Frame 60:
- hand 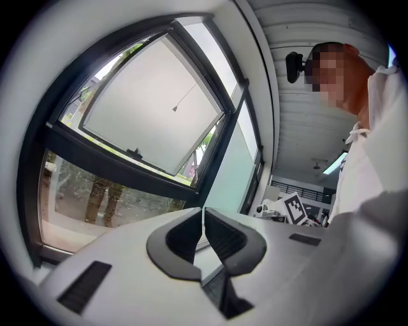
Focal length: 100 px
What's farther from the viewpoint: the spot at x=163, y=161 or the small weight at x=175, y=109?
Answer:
spot at x=163, y=161
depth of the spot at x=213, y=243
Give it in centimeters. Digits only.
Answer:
8.5
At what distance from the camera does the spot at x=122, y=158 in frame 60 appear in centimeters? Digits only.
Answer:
31.8
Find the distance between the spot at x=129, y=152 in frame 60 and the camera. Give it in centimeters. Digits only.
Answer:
55.3
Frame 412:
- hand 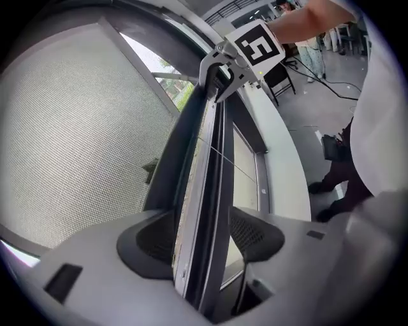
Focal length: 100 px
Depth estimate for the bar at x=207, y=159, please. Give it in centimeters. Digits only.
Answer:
20.6
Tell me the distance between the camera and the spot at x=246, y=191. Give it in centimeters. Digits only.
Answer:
67.2
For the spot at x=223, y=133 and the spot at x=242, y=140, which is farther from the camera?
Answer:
spot at x=242, y=140
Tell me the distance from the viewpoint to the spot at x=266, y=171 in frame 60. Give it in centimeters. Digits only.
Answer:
278.8
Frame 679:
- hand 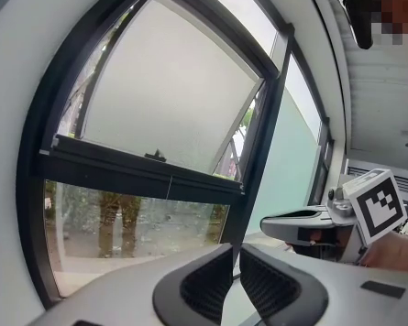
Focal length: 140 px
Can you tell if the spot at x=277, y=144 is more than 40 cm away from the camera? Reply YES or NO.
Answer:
YES
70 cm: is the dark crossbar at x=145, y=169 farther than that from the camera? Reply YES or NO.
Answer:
NO
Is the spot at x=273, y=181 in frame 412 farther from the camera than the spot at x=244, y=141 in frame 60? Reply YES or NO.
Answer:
NO
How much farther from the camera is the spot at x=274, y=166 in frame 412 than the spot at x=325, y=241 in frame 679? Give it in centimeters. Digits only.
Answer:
60.2
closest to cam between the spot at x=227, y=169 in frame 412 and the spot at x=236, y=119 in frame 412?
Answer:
spot at x=227, y=169 in frame 412
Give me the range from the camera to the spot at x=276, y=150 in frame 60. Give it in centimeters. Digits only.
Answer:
221.0
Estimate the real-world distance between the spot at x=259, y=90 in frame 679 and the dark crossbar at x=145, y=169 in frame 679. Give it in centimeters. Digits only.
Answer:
83.1
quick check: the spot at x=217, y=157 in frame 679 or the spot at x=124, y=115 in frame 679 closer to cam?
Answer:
spot at x=124, y=115 in frame 679
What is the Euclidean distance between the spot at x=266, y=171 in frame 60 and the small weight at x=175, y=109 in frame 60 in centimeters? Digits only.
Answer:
319.0
